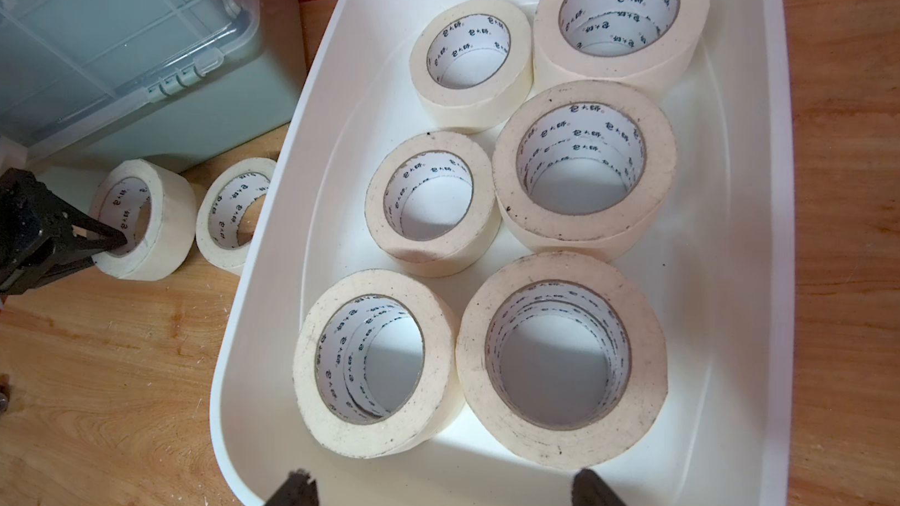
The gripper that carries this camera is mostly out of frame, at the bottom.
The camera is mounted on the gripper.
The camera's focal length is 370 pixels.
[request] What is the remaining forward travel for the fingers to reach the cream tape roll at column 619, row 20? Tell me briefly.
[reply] Estimated 32.2 cm.
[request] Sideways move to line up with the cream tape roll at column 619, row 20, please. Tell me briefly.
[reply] 15.1 cm right or so.
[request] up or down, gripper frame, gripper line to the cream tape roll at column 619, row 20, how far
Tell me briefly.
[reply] 13.4 cm up in the wrist view.
